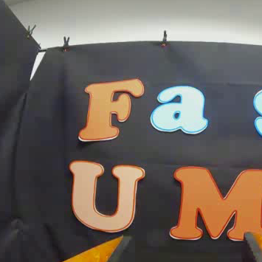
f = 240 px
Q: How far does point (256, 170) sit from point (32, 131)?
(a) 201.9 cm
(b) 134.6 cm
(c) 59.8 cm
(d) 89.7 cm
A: d
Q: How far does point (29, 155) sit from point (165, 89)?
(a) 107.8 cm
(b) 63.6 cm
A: b
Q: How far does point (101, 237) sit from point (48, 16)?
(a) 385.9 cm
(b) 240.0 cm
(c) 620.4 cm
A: b
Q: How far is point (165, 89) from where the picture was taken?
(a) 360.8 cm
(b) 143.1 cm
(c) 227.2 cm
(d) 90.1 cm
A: d
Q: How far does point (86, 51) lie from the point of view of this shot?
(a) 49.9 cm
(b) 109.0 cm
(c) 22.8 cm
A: b
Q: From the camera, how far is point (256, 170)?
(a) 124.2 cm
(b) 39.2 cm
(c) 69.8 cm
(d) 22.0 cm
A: c
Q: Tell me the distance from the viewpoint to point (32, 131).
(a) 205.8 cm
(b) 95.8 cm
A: b
